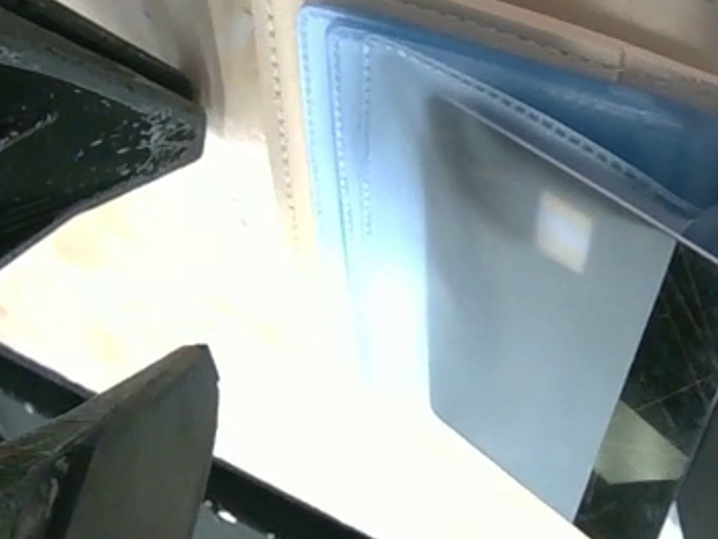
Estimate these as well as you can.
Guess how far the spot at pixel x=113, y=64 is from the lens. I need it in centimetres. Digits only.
14.9
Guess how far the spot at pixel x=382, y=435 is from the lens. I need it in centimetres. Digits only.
22.5
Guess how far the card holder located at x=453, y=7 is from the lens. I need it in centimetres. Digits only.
12.7
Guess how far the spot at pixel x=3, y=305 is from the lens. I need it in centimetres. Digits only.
31.1
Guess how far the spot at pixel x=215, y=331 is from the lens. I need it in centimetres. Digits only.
23.7
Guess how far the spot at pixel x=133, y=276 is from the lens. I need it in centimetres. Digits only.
24.2
